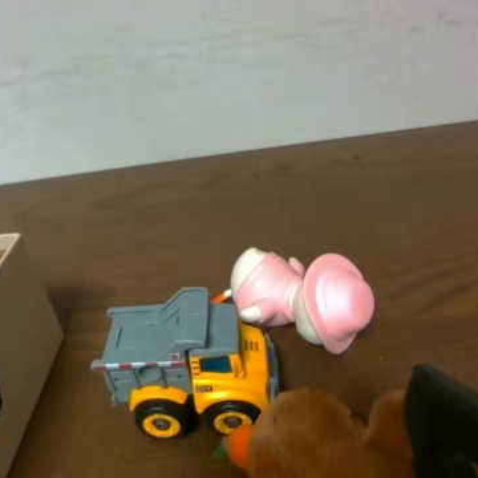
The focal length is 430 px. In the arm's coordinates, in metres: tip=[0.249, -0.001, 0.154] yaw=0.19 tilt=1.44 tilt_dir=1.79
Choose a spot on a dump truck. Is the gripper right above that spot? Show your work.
Dump truck: pixel (189, 361)
Going straight down, the gripper lands: below the picture
Gap right in the picture ≈ -0.022 m
Gap up in the picture ≈ 0.098 m
Picture right, in the arm's axes = (cos(yaw), sin(yaw)) = (cos(0.19), sin(0.19)) = (0.982, 0.189)
Picture up, in the arm's axes = (-sin(yaw), cos(yaw)) = (-0.189, 0.982)
Move = gap right × picture right + gap up × picture up = -0.022 × (0.982, 0.189) + 0.098 × (-0.189, 0.982) = (-0.040, 0.092) m
Target = tip + move = (0.249, -0.001) + (-0.040, 0.092) = (0.209, 0.091) m
Length of the move = √((-0.040)² + 0.092²) = 0.100 m
Lined up (within 0.02 m)? 0.100 ≥ 0.02, so no
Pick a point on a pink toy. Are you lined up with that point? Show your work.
Pink toy: pixel (306, 295)
Going straight down, the gripper lands: below the picture
Gap right in the picture ≈ 0.050 m
Gap up in the picture ≈ 0.154 m
Picture right, in the arm's axes = (cos(yaw), sin(yaw)) = (cos(0.19), sin(0.19)) = (0.982, 0.189)
Picture up, in the arm's axes = (-sin(yaw), cos(yaw)) = (-0.189, 0.982)
Move = gap right × picture right + gap up × picture up = 0.050 × (0.982, 0.189) + 0.154 × (-0.189, 0.982) = (0.020, 0.161) m
Target = tip + move = (0.249, -0.001) + (0.020, 0.161) = (0.269, 0.160) m
Length of the move = √(0.020² + 0.161²) = 0.162 m
Lined up (within 0.02 m)? 0.162 ≥ 0.02, so no
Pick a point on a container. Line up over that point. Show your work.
Container: pixel (20, 333)
Going straight down, the gripper lands: below the picture
Gap right in the picture ≈ -0.136 m
Gap up in the picture ≈ 0.140 m
Picture right, in the arm's axes = (cos(yaw), sin(yaw)) = (cos(0.19), sin(0.19)) = (0.982, 0.189)
Picture up, in the arm's axes = (-sin(yaw), cos(yaw)) = (-0.189, 0.982)
Move = gap right × picture right + gap up × picture up = -0.136 × (0.982, 0.189) + 0.140 × (-0.189, 0.982) = (-0.160, 0.112) m
Target = tip + move = (0.249, -0.001) + (-0.160, 0.112) = (0.089, 0.111) m
Length of the move = √((-0.160)² + 0.112²) = 0.195 m
Lined up before the move (within 0.02 m)? 0.195 ≥ 0.02, so no
